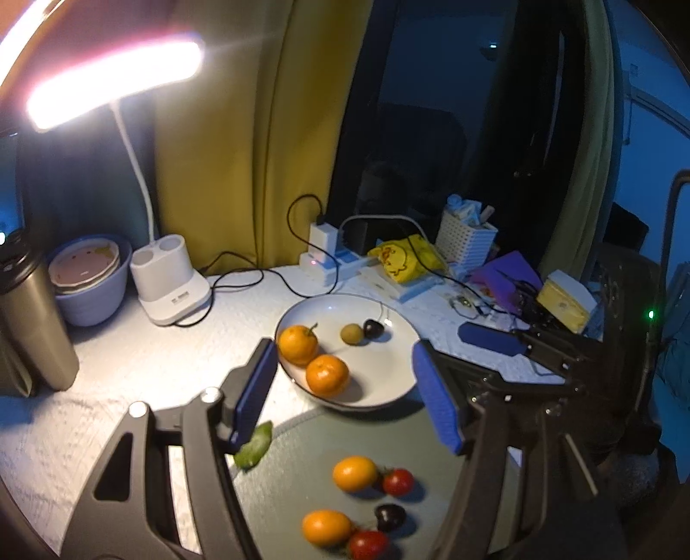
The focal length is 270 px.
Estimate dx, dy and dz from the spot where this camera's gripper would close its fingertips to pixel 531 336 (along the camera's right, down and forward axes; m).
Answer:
(0.148, 0.011, 0.033)

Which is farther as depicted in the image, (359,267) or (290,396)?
(359,267)

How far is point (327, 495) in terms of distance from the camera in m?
0.17

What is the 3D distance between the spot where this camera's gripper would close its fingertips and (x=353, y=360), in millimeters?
183

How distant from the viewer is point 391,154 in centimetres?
51.7

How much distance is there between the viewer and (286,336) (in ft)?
0.89

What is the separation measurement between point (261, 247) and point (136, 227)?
0.21 m

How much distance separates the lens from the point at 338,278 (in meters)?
0.44

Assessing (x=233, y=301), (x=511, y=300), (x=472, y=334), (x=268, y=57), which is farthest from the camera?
(x=511, y=300)

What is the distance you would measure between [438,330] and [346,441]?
0.23m

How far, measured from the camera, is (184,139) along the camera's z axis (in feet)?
0.82

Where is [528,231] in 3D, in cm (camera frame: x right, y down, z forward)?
(75.7, -18.9, 87.4)

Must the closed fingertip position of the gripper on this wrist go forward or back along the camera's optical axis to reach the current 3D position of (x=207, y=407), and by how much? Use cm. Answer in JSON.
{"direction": "back", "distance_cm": 6.4}

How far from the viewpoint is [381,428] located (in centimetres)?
23.3

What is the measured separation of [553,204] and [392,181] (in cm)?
71.7

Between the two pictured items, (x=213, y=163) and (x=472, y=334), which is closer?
(x=472, y=334)

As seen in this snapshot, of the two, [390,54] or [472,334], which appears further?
[390,54]

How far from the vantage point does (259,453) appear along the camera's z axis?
0.619 ft

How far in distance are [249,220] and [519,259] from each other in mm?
582

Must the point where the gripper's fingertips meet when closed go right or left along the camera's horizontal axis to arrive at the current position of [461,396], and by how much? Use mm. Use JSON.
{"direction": "right", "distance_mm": 39}

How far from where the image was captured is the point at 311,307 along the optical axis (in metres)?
0.34

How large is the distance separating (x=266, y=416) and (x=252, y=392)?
0.18 m

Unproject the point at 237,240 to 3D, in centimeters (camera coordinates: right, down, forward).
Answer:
(-16.7, -6.0, 39.2)

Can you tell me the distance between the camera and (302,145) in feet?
1.09

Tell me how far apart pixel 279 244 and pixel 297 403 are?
0.881ft

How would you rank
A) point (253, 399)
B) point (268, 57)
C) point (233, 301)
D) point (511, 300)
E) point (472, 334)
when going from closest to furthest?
point (253, 399), point (472, 334), point (268, 57), point (233, 301), point (511, 300)

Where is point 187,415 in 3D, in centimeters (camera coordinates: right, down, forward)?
(-4.7, 4.2, 6.2)
